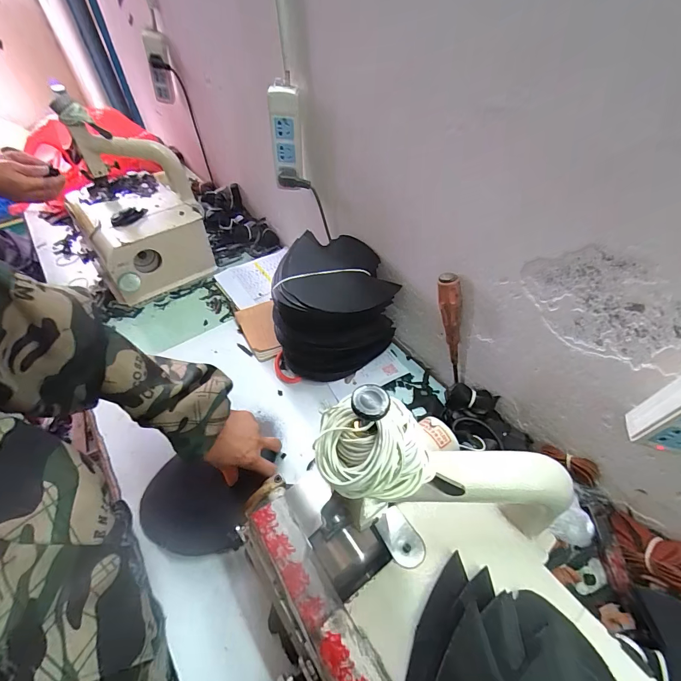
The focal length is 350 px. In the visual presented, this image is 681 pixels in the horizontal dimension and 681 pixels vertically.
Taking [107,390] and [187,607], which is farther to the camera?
[187,607]

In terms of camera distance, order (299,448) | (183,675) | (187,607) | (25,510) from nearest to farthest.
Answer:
1. (25,510)
2. (183,675)
3. (187,607)
4. (299,448)

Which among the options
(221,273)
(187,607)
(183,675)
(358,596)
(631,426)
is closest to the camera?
(358,596)

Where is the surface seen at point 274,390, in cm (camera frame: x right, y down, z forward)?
(-11.9, 9.2, 64.3)

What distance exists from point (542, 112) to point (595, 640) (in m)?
0.837

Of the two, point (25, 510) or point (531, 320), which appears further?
point (531, 320)

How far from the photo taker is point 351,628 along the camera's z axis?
1.021 ft

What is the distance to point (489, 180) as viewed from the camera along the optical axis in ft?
2.699

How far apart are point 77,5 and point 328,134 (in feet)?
6.877

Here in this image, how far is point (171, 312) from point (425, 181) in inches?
24.88

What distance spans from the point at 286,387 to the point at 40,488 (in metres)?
0.409

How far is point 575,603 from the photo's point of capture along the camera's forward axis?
1.064ft

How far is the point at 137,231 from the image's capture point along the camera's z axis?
728 mm

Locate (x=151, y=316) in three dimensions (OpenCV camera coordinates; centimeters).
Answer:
(-40.9, -5.3, 76.8)

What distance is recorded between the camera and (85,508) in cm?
27.6

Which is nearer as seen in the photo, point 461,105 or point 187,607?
point 187,607

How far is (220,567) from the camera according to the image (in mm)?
462

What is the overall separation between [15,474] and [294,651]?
1.140 feet

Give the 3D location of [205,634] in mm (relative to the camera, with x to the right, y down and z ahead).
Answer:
(-160, 348, 420)

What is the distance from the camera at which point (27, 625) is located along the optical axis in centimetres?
21.9

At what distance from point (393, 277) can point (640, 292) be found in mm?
359

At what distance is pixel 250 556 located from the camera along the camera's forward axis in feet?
1.537

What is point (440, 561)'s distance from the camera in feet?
1.127
